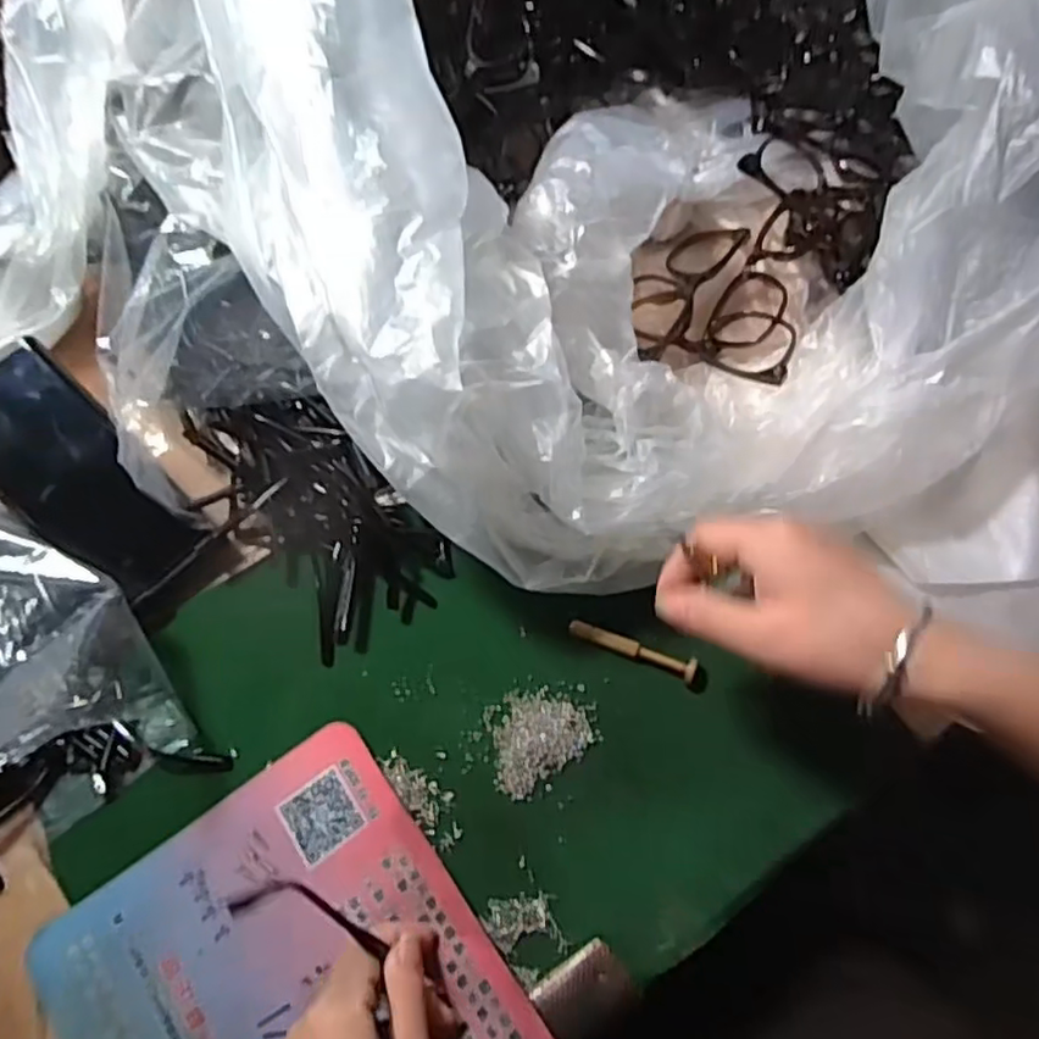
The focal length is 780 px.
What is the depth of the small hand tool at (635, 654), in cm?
44.8
